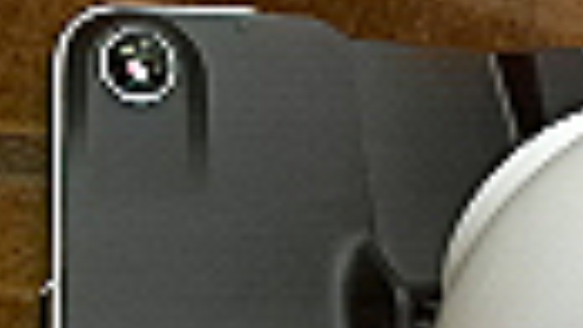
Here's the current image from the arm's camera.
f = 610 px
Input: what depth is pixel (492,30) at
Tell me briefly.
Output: The distance between the lens and pixel (492,30) is 0.88 metres.
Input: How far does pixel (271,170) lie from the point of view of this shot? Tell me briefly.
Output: Pixel (271,170) sits 0.46 metres from the camera.
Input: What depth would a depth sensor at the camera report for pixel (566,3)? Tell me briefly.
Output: The photo places pixel (566,3) at a depth of 0.94 metres.
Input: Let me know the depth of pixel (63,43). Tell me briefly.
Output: The photo places pixel (63,43) at a depth of 0.45 metres.
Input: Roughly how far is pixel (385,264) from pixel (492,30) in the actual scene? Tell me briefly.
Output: As the crow flies, pixel (385,264) to pixel (492,30) is 0.56 metres.
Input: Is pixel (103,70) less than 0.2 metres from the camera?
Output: no
